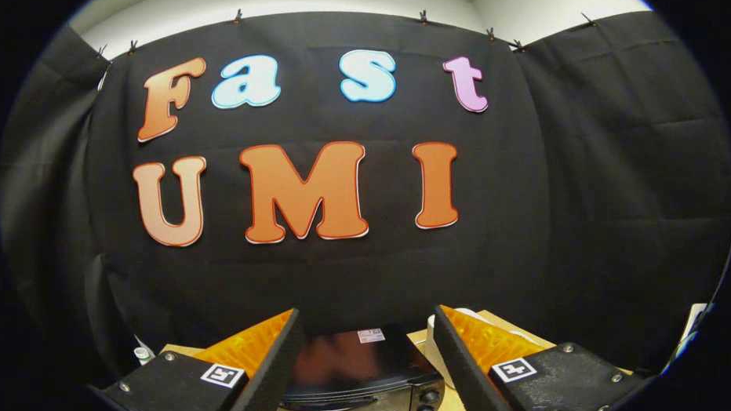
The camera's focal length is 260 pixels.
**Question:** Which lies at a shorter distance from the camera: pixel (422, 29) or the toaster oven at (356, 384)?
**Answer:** The toaster oven at (356, 384)

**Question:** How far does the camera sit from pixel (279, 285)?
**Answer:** About 27.1 inches

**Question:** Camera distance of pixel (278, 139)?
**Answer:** About 26.7 inches

